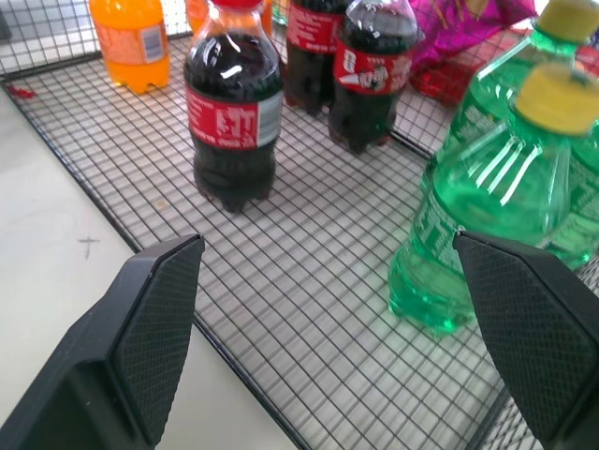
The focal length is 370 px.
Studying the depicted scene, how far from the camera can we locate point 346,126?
0.324 metres

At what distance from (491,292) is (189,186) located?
0.266 metres

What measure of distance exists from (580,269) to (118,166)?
0.390m

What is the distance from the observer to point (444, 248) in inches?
7.21

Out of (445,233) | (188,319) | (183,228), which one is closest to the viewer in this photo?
(188,319)

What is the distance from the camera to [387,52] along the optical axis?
10.79 inches

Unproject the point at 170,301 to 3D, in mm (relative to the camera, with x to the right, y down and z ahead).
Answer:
(-26, 16, 77)

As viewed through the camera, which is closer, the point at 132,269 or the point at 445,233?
the point at 132,269

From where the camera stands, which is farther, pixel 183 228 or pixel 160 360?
pixel 183 228

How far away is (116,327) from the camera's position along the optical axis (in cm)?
6.0

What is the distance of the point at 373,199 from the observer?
12.72 inches

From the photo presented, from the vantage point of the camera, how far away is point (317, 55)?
32.5 centimetres

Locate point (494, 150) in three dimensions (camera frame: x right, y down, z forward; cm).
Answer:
(8.6, -3.2, 15.8)

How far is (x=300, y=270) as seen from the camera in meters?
0.266

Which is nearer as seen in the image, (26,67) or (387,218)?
(387,218)

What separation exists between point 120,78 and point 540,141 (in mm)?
361

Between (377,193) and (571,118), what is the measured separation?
0.195 metres

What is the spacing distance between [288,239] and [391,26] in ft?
0.576

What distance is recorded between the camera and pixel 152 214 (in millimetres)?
284

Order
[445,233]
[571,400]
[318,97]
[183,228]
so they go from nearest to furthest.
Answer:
[571,400], [445,233], [183,228], [318,97]

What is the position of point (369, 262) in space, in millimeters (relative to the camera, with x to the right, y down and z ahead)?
(55, 29, 277)

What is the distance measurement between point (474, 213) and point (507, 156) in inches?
1.08

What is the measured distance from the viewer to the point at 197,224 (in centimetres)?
28.2
